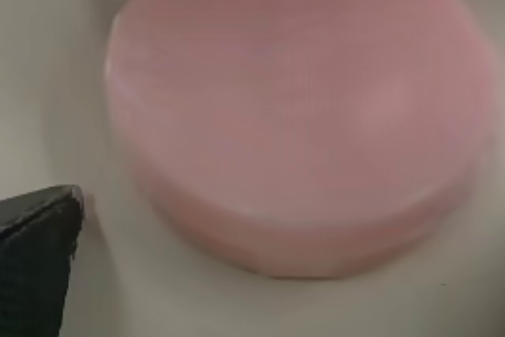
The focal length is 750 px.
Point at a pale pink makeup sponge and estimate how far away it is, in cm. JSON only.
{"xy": [300, 80], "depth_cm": 10.4}
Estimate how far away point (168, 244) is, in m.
0.101
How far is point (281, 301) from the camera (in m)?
0.098
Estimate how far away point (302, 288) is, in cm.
9.9
